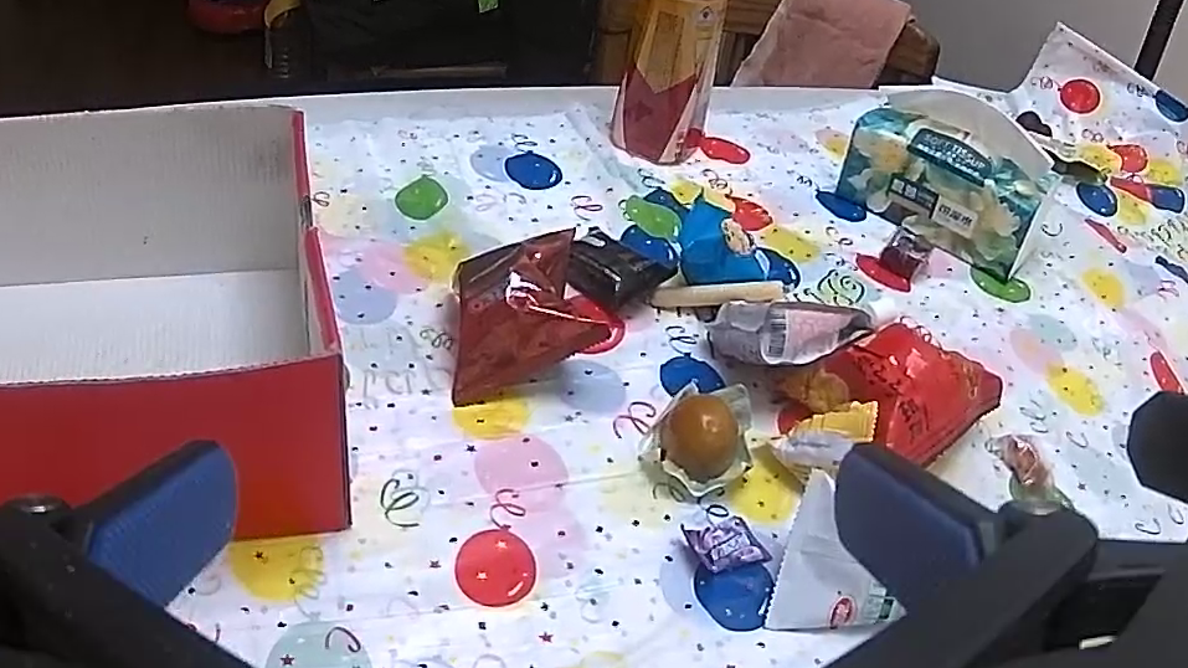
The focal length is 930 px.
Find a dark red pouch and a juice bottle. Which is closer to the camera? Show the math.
Dark red pouch: pixel (515, 314), depth ~ 47.5 cm
Juice bottle: pixel (670, 44), depth ~ 67.8 cm
Comparison: 47.5 < 67.8
Answer: dark red pouch
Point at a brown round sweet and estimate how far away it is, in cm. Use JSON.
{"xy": [700, 428], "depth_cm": 44.6}
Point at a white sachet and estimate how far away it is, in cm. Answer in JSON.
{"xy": [816, 569], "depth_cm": 38.4}
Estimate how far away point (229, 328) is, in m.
0.499
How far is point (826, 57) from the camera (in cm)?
112.5
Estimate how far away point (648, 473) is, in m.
0.451
